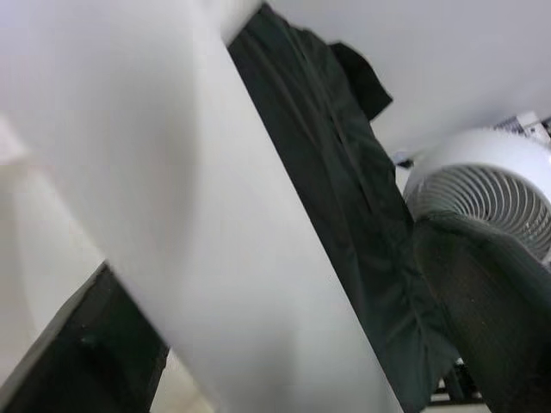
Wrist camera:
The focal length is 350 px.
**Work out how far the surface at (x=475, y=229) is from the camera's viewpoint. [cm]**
7.8 centimetres from the camera.

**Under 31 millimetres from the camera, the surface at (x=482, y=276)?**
no

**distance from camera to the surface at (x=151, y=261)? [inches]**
It's roughly 2.9 inches from the lens.

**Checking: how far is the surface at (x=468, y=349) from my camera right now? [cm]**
Around 7.3 centimetres.

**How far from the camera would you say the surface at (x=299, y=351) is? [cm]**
Depth: 7.0 centimetres.

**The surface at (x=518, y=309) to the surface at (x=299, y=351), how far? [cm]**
Close to 4.0 centimetres.

